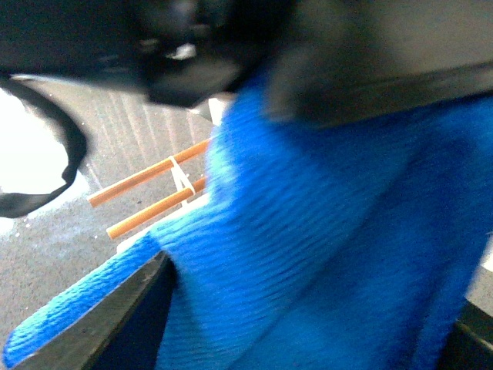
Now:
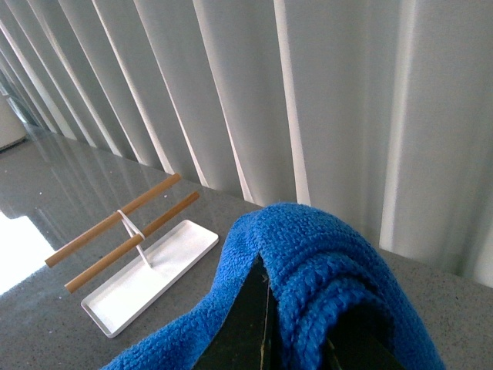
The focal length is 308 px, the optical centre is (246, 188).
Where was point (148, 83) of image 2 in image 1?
hidden
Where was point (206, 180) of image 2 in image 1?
hidden
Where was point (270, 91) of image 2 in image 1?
hidden
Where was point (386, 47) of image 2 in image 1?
out of view
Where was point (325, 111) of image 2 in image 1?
hidden
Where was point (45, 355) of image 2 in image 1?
hidden
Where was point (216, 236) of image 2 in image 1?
hidden
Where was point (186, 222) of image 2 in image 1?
hidden
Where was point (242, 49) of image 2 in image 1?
out of view
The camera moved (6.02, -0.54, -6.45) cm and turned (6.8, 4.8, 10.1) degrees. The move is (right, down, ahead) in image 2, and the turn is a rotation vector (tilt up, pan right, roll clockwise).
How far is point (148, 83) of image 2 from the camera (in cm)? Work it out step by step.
Same point in image 1: hidden, so can't triangulate
Estimated depth ~ 70.7 cm
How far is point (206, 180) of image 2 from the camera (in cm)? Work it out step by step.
Same point in image 1: hidden, so can't triangulate
Estimated depth ~ 78.7 cm
